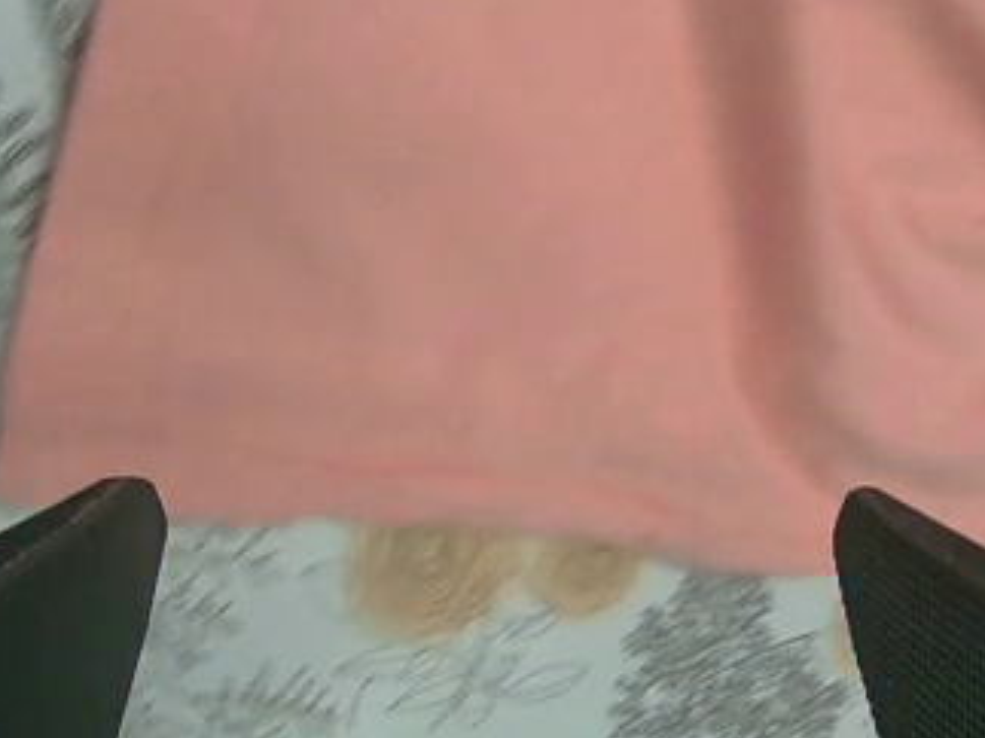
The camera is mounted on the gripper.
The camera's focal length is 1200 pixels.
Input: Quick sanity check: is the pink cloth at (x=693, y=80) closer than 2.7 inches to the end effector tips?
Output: Nope
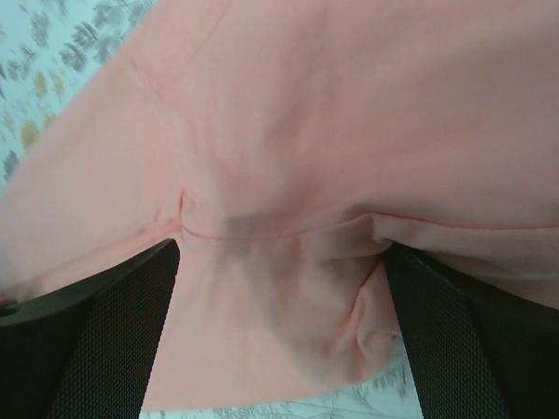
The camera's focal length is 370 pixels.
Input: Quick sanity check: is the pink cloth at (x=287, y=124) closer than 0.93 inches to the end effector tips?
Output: Nope
